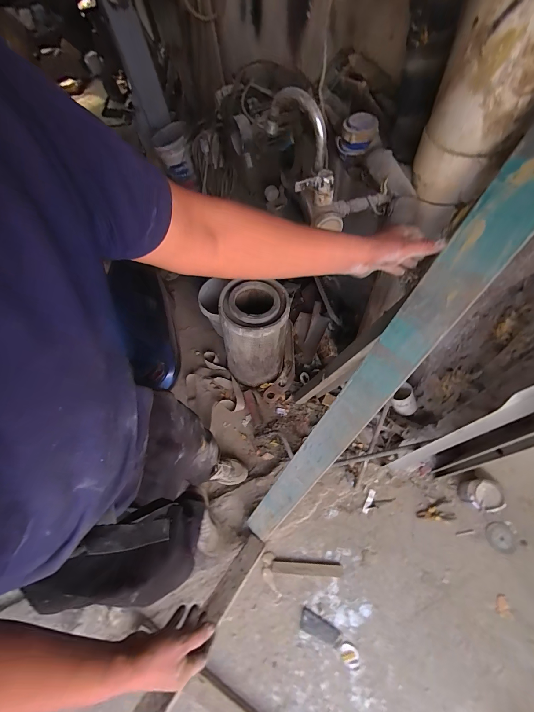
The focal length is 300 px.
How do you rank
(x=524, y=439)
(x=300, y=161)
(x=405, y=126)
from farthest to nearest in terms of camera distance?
1. (x=300, y=161)
2. (x=524, y=439)
3. (x=405, y=126)

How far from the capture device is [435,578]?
1081mm

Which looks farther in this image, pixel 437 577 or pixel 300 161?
pixel 300 161

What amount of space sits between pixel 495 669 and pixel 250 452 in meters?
1.089

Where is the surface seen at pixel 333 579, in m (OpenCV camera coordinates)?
(0.247, 0.833, 1.102)

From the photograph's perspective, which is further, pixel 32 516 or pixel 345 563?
pixel 345 563

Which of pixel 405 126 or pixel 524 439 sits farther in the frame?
pixel 524 439

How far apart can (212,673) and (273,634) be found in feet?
0.762

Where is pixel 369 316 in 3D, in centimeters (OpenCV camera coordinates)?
(35.3, -13.7, 101.7)

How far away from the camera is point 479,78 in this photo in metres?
0.446

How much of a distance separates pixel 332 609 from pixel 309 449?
0.685 m

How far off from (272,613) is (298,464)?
63.8 cm

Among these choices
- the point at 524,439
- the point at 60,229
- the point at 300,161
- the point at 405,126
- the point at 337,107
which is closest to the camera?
the point at 60,229

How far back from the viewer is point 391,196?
651 millimetres

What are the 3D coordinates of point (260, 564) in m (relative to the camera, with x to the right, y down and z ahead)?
(-0.025, 0.809, 1.149)

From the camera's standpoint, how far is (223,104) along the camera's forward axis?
1357 mm

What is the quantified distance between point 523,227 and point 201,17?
2.223 m

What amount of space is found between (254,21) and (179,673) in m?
2.361

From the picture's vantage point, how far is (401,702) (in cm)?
96.1

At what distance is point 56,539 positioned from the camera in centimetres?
31.8

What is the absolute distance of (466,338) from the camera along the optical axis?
967 millimetres

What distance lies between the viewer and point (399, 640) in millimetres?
1023

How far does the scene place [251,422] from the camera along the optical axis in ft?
4.721
